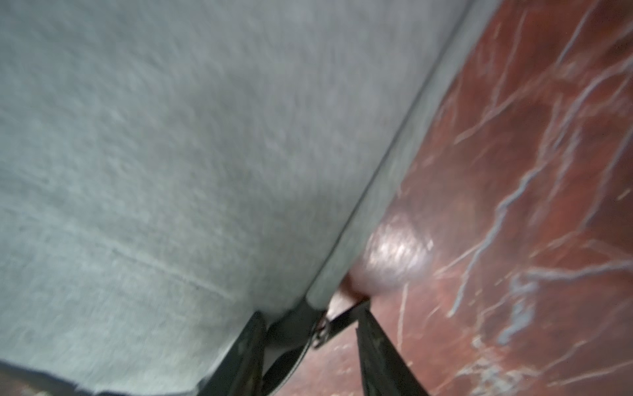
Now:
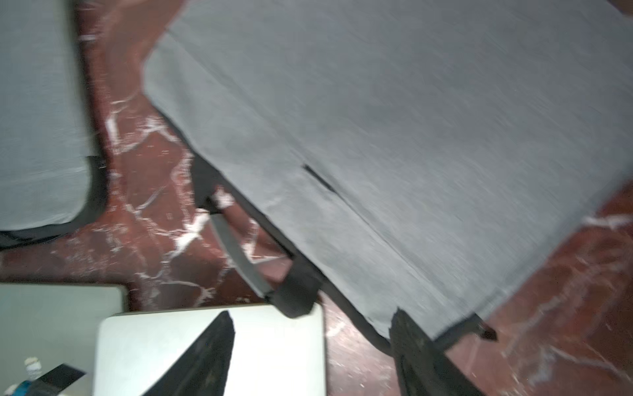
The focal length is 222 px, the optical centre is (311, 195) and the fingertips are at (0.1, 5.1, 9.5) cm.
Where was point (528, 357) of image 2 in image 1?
[492, 300]
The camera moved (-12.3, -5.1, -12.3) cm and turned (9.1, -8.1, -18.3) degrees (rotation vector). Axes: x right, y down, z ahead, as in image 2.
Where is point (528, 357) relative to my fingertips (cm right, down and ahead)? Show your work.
Match in image 1: (492, 300)
Lens distortion: small, but non-square pixels can throw off triangulation
Depth ≈ 20.7 cm
Right of the camera ≈ 20.3 cm
Down from the camera ≈ 14.1 cm
Offset = (right, down, depth) - fingertips = (20.3, 14.1, 20.7) - (0.1, 5.1, 9.5) = (20.2, 9.0, 11.2) cm
Between the fingers? no
